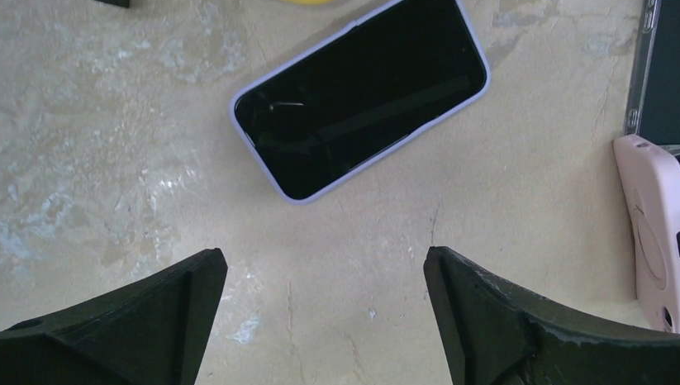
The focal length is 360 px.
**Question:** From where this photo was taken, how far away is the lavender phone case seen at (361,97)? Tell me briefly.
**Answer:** Close to 0.208 metres.

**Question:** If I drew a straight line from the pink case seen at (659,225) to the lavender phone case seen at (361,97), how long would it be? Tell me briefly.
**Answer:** Looks like 0.206 metres.

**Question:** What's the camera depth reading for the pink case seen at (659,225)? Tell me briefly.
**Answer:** Around 0.220 metres.

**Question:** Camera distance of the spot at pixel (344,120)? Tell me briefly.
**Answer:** Close to 0.209 metres.

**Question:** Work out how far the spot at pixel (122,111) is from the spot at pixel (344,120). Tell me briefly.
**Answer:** ~0.125 metres

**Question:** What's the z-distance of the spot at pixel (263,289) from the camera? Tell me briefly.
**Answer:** Depth: 0.235 metres.

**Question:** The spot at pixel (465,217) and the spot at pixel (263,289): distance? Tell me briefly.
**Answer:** Approximately 0.147 metres.

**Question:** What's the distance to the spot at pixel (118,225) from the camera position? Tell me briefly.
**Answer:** Maybe 0.212 metres.

